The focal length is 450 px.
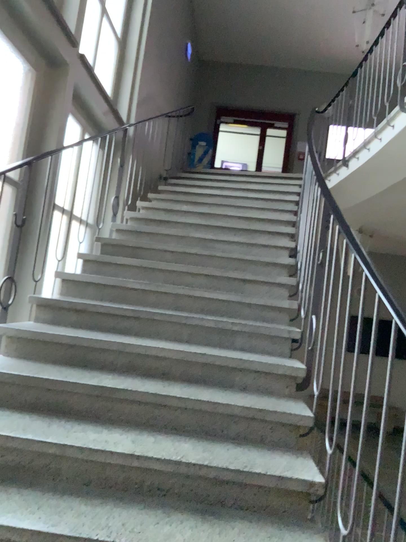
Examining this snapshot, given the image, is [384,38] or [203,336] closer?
[203,336]

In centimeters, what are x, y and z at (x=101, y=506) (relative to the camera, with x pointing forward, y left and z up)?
(156, 35, -83)

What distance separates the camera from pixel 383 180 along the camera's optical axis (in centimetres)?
450

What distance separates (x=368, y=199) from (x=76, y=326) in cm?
365

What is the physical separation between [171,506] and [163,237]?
98.6 inches

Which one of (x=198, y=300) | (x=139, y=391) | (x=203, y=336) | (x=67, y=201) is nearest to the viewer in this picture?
(x=139, y=391)

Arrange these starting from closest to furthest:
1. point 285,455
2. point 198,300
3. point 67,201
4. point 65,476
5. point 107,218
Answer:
point 65,476
point 285,455
point 198,300
point 67,201
point 107,218

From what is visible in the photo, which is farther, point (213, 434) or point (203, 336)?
point (203, 336)

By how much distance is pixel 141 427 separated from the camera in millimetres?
1967

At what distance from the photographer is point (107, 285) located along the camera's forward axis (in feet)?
9.98

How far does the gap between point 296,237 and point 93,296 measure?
67.8 inches

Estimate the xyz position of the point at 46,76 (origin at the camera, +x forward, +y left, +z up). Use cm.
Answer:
(330, 113, 137)

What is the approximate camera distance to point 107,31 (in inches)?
173

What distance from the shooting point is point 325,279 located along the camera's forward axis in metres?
2.08

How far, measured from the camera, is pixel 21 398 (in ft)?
6.63

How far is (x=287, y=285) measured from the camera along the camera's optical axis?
3.21 m

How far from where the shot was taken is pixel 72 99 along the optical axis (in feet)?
12.4

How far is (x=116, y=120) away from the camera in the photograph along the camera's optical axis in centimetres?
445

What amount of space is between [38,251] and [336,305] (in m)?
1.77

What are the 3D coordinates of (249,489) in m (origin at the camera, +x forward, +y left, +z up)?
(1.69, -0.18, -0.83)

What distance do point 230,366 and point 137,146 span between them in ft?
10.1

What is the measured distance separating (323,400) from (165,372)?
801 mm

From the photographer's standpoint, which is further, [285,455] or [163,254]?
[163,254]
